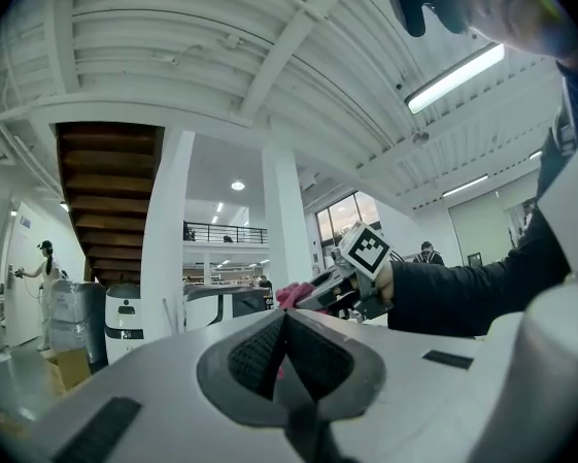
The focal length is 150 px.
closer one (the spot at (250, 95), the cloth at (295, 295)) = cloth at (295, 295)
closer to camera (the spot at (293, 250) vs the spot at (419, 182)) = spot at (293, 250)
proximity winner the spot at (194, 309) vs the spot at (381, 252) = spot at (381, 252)
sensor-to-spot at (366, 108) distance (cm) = 132.8
